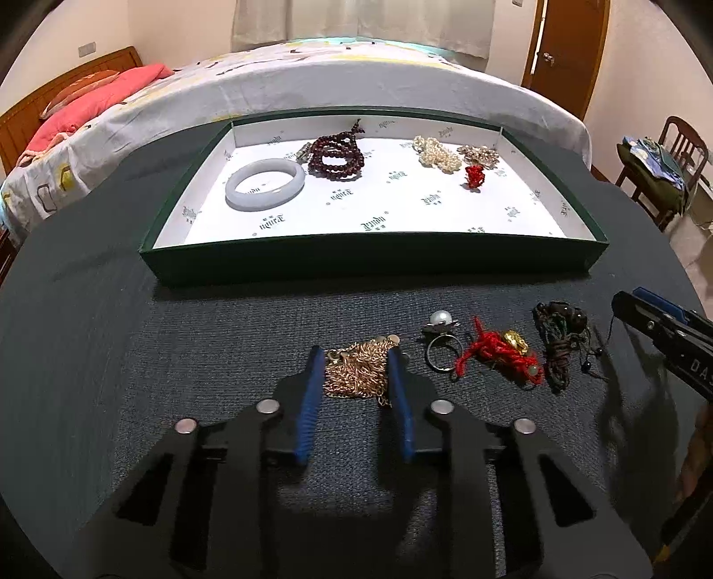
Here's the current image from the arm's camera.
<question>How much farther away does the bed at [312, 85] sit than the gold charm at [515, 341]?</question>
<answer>It's 26.1 centimeters deeper.</answer>
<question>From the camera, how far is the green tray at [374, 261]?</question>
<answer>Close to 14.4 centimeters.</answer>
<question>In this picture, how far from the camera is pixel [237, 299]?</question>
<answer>I'd estimate 14.6 centimeters.</answer>
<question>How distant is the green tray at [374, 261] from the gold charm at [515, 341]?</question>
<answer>Approximately 8.7 centimeters.</answer>
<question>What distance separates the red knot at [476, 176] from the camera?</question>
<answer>The depth is 21.3 centimeters.</answer>
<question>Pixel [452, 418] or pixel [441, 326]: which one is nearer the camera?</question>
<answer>It's pixel [452, 418].</answer>
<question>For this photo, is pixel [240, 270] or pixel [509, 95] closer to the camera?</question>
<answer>Pixel [240, 270] is nearer.</answer>
